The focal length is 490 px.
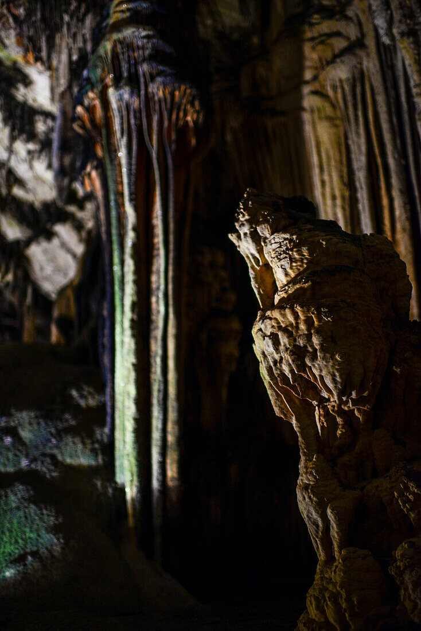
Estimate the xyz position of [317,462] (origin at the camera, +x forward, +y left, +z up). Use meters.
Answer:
(1.98, -0.43, -0.59)

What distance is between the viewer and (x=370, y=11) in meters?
4.33

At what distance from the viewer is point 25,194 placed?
8125mm

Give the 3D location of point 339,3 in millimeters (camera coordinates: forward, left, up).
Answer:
(4613, -1205, 2922)

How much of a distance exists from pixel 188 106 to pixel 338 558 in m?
3.41

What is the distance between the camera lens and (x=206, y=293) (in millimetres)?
4781

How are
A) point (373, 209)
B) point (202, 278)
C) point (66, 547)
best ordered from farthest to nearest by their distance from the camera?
1. point (202, 278)
2. point (373, 209)
3. point (66, 547)

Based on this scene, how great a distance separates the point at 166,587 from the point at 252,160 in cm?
393

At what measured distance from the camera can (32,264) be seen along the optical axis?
29.7 ft

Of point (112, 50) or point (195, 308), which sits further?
point (195, 308)

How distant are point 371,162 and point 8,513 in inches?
155

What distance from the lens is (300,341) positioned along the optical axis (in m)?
1.89

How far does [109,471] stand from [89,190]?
2.52m

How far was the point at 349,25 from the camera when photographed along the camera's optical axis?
4523 mm

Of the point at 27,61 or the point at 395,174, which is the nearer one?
the point at 395,174

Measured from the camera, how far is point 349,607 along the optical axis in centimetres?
160

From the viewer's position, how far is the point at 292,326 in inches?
75.7

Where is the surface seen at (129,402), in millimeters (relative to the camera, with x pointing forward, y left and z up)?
(3869, 632, -686)

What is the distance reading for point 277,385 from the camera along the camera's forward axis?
203cm

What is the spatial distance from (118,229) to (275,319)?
2.42m

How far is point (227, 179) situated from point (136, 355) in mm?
2255

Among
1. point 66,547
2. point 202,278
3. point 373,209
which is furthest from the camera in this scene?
point 202,278

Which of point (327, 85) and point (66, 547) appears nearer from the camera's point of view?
point (66, 547)
